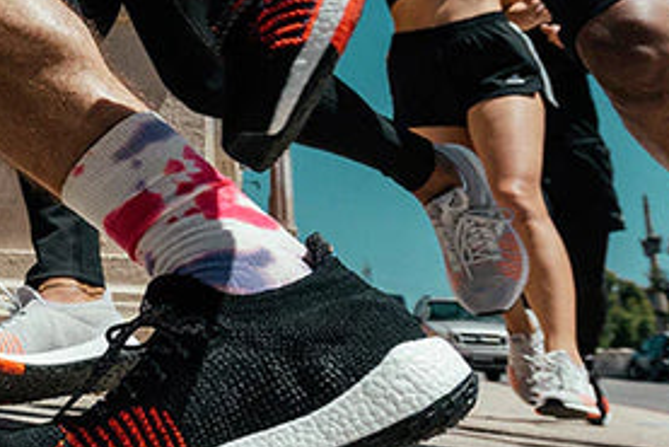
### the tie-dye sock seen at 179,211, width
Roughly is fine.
It measures about 8 centimetres.

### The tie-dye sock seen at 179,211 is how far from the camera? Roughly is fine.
I'd say 95 centimetres.

